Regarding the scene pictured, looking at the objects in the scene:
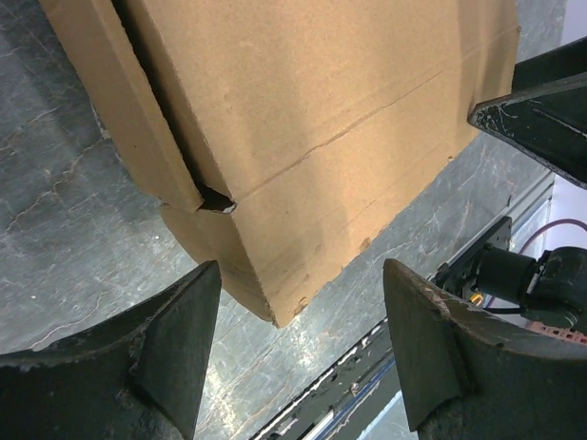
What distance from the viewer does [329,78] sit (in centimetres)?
14.2

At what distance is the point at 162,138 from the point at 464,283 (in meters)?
0.435

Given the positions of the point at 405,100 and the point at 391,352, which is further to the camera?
the point at 391,352

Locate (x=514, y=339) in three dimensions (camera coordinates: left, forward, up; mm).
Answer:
(-42, 70, -23)

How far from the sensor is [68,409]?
5.7cm

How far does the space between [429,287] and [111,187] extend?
0.145 meters

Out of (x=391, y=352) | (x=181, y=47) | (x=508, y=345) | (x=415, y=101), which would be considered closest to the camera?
(x=508, y=345)

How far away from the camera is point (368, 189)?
174mm

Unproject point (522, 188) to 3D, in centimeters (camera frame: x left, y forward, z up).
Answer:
(-35.8, 56.6, 4.9)

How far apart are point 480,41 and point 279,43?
16.2 centimetres

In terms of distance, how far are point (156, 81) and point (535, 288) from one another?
455mm

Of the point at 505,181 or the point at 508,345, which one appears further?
the point at 505,181

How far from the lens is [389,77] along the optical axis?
0.167 meters

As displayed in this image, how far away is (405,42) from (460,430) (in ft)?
0.521

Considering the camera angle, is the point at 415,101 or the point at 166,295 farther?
the point at 415,101

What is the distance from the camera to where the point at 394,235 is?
345 millimetres

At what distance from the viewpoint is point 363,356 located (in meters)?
0.359

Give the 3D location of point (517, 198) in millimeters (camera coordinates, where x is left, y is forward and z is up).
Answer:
(-342, 555, 33)

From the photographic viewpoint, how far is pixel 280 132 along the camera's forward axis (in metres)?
0.131

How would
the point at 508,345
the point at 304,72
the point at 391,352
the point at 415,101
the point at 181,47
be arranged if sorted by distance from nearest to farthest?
the point at 508,345 < the point at 181,47 < the point at 304,72 < the point at 415,101 < the point at 391,352

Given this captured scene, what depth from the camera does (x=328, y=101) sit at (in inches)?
5.66

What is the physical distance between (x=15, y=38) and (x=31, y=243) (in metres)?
0.080

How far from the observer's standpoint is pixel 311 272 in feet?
0.518
